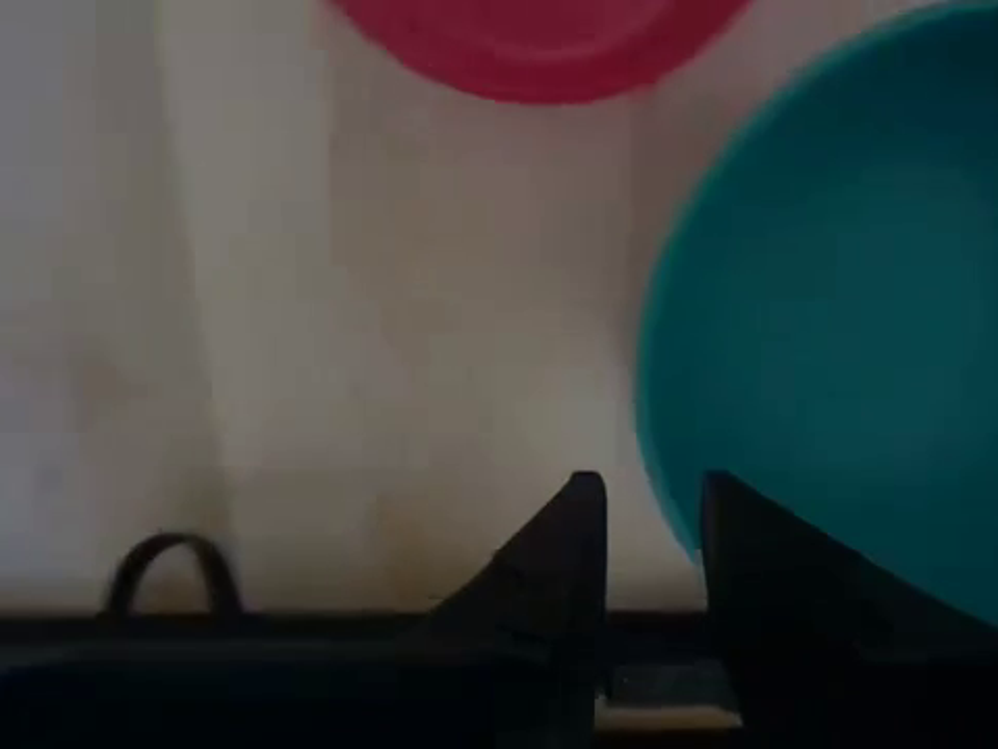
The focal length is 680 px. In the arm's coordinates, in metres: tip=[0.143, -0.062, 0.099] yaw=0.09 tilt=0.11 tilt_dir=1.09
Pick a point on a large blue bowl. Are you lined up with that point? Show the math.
Large blue bowl: pixel (953, 329)
Spot straight below the gripper: (638, 427)
Error right in the picture ≈ 0.106 m
Error up in the picture ≈ 0.007 m
Picture right, in the arm's axes = (cos(yaw), sin(yaw)) = (cos(0.09), sin(0.09)) = (0.996, 0.090)
Picture up, in the arm's axes = (-sin(yaw), cos(yaw)) = (-0.090, 0.996)
Move = error right * picture right + error up * picture up = 0.106 * (0.996, 0.090) + 0.007 * (-0.090, 0.996) = (0.105, 0.017) m
New position = tip + move = (0.143, -0.062) + (0.105, 0.017) = (0.248, -0.045) m
Length of the move = sqrt(0.105^2 + 0.017^2) = 0.106 m
Lined up (within 0.02 m)? 0.106 >= 0.02, so no
